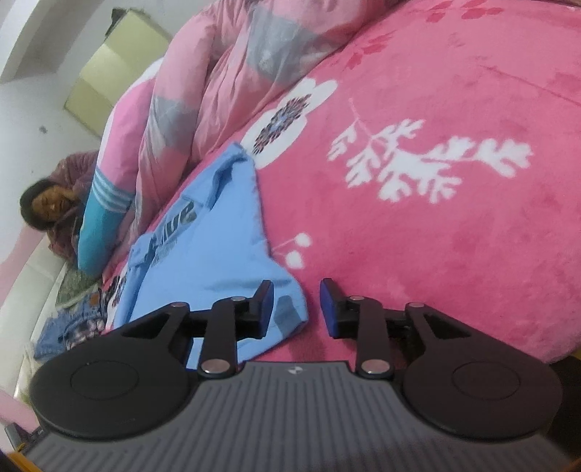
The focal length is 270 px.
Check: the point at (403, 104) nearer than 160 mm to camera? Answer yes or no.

no

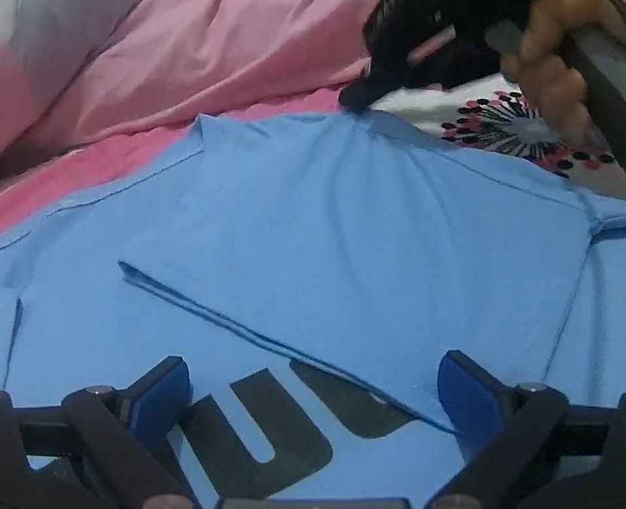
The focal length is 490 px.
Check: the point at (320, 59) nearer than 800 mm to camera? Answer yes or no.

yes

